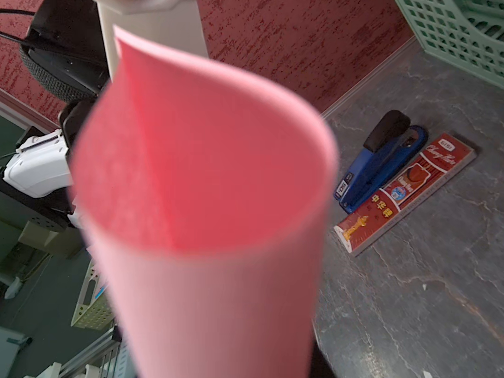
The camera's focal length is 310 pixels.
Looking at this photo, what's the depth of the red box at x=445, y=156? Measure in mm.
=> 396 millimeters
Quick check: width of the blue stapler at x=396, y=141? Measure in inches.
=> 2.2 inches
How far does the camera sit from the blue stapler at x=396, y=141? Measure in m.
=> 0.437 meters
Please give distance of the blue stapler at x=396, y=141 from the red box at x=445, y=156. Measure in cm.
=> 6.1 centimeters
